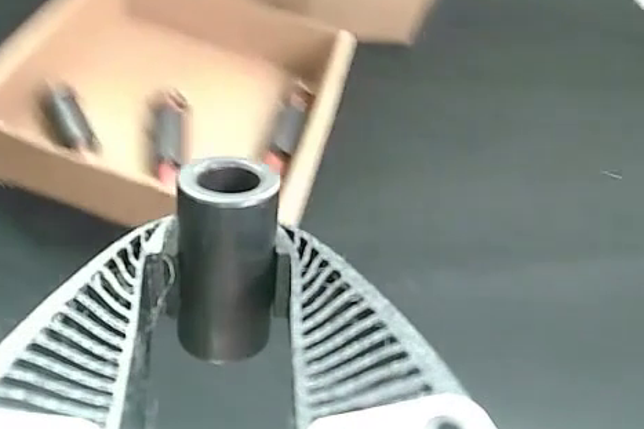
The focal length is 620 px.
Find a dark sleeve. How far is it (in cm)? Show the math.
Position in the image: (226, 273)
Edges: (225, 360), (228, 158)
Size in the image = sqrt((228 - 225)^2 + (360 - 158)^2) = 202 px
Actual size ≈ 4.1 cm
Depth = focal length * actual size / size in the image = 620 * 4.1 / 202 = 12.6 cm
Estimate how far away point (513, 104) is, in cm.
42.6
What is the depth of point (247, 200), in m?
0.11
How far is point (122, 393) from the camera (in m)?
0.08
